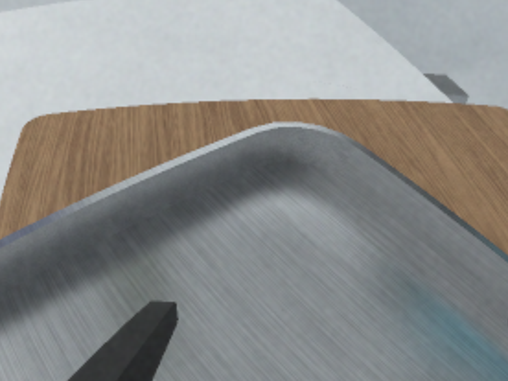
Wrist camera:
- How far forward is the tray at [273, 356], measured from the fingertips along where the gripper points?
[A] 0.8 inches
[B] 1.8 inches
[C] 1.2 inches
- [B] 1.8 inches
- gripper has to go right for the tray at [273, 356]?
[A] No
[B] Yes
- [A] No
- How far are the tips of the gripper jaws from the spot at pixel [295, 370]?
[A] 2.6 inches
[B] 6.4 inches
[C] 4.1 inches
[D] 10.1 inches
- [A] 2.6 inches
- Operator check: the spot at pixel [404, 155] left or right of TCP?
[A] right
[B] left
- [A] right
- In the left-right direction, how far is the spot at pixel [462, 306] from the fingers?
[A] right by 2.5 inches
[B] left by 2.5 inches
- [A] right by 2.5 inches
